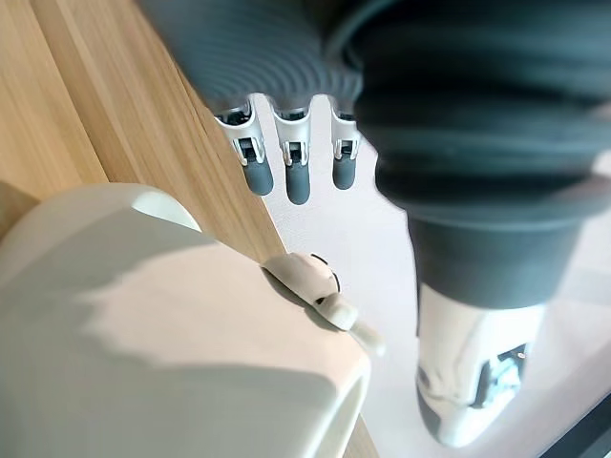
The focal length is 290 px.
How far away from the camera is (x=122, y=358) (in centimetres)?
6.4

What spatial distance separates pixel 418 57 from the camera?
4.8 centimetres

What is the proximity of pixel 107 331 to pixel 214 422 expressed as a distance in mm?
33

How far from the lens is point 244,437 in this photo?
0.198 ft

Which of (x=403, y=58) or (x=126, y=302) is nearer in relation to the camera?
(x=403, y=58)

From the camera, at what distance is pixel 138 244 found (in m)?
0.088

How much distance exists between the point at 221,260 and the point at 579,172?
0.289 ft

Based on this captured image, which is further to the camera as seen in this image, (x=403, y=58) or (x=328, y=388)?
(x=328, y=388)

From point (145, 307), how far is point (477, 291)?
0.079 metres

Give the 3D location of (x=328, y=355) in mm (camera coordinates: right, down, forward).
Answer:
(4, 31, 76)

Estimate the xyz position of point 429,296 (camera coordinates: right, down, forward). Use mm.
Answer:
(28, 14, 68)

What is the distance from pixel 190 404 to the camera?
0.061 meters

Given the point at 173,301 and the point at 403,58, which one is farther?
the point at 173,301

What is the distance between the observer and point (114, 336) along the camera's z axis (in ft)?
0.218

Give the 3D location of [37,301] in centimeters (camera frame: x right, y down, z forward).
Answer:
(-6.6, 1.5, 6.8)

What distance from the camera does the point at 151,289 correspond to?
0.252 ft

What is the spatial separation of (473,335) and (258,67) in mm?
77

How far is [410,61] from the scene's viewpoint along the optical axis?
0.160 ft

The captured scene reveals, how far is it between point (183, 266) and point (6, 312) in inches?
1.53

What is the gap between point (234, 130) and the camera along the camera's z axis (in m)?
0.118
